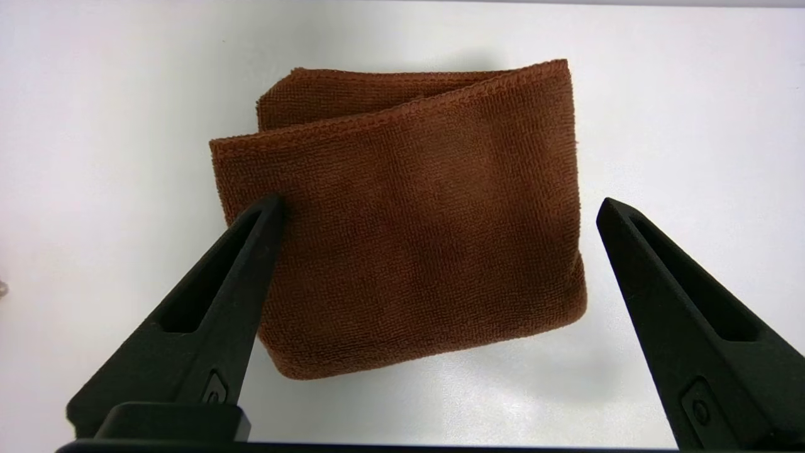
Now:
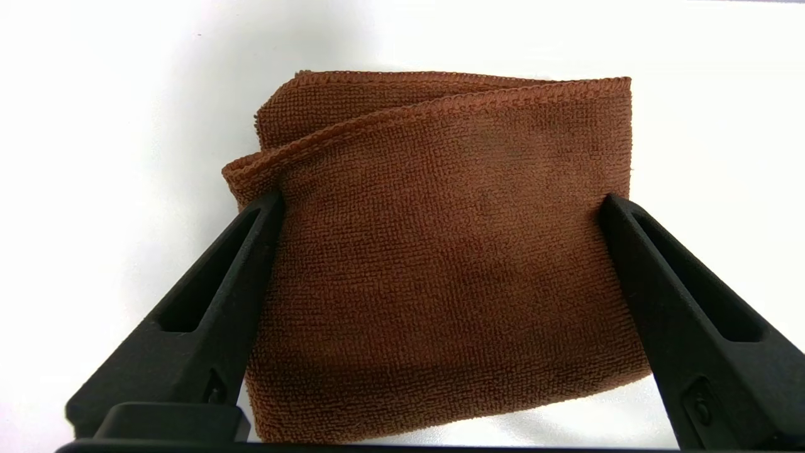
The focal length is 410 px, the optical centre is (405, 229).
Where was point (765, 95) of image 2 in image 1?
[680, 113]
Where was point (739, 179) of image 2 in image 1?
[661, 178]
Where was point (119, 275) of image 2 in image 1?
[186, 253]
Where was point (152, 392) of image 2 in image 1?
on the gripper
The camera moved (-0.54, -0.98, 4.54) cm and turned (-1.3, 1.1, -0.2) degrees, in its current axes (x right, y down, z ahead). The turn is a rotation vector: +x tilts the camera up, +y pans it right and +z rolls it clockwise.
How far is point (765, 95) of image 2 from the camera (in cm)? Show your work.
In image 1: (680, 113)
Lens distortion: small
With the camera's turn undone = (680, 113) rotated by (1.3, -1.1, 0.2) degrees = (671, 105)
Shift in x = 671 - 765 = -94 px
Pixels from centre = 671 - 405 = 266 px
Depth = (focal length * move right - pixels from centre * move ahead) / shift = (410 * (-0.54) - 266 * 4.54) / (-94) = (-221.4 - 1207.64) / (-94) = -1429.04 / (-94) = 15.2 cm
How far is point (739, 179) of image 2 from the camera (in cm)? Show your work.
In image 1: (661, 178)
Lens distortion: small
With the camera's turn undone = (661, 178) rotated by (1.3, -1.1, 0.2) degrees = (651, 170)
Shift in x = 651 - 739 = -88 px
Pixels from centre = 651 - 405 = 246 px
Depth = (focal length * move right - pixels from centre * move ahead) / shift = (410 * (-0.54) - 246 * 4.54) / (-88) = (-221.4 - 1116.84) / (-88) = -1338.24 / (-88) = 15.2 cm
